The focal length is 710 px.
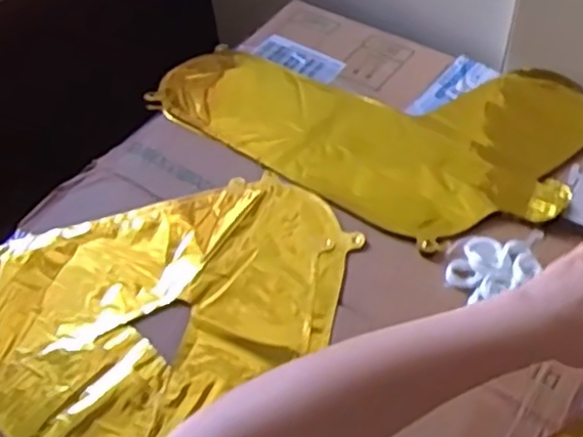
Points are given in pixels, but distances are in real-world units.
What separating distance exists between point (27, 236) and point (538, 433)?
460 millimetres

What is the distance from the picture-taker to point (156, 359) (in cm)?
56.0

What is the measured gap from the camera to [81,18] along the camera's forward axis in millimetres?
999

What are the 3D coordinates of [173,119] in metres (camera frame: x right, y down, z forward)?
(-0.124, -0.104, 0.746)

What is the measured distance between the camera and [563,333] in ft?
1.423

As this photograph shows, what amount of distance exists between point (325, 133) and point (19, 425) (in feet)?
1.225

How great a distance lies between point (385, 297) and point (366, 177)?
13.2cm

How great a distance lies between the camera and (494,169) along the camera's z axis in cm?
65.1

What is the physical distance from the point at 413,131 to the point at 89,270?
33.0 centimetres

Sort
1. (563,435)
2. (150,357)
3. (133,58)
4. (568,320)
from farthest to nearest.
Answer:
(133,58)
(150,357)
(563,435)
(568,320)

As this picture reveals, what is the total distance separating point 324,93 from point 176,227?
0.732 ft

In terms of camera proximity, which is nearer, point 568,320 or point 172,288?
point 568,320

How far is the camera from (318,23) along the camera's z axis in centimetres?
80.4

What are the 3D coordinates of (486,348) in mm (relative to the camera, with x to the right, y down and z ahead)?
(114, 76, 419)

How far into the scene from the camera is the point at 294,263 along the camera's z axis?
1.961 feet

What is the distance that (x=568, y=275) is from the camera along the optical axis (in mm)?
471

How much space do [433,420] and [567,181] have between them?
26.0 cm

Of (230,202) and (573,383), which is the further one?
(230,202)

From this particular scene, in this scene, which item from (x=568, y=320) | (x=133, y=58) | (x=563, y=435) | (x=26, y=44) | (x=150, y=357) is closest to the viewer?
(x=568, y=320)

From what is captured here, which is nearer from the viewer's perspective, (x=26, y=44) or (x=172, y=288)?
(x=172, y=288)

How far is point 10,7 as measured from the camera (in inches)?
37.54

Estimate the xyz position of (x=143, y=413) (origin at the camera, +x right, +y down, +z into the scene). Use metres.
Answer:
(-0.109, 0.145, 0.526)

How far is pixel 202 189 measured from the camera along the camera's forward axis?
662mm
